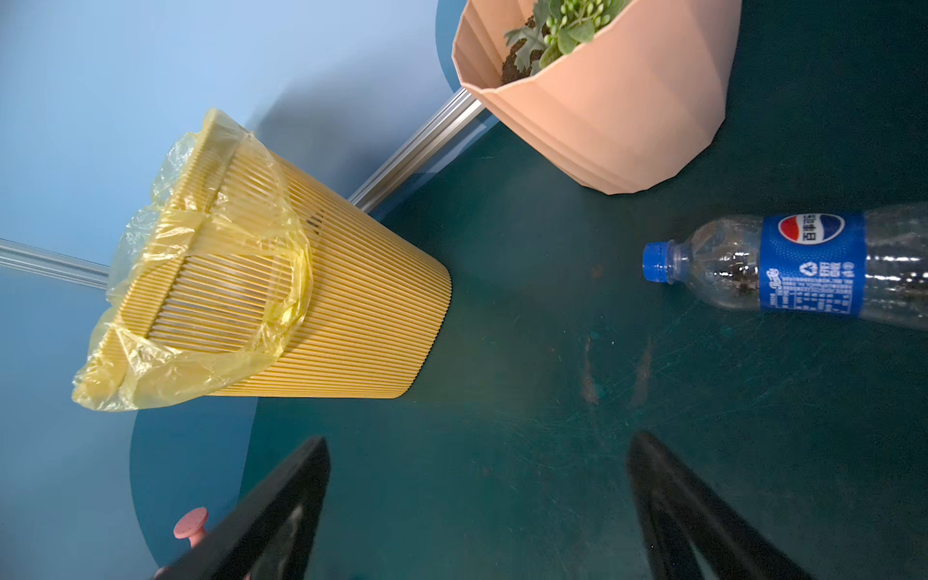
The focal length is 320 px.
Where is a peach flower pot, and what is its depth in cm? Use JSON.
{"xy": [620, 111], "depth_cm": 21.9}
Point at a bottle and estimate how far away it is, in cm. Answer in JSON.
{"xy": [846, 264], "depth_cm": 17.1}
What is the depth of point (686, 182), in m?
0.294
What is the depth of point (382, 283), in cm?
36.4
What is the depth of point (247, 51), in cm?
40.1
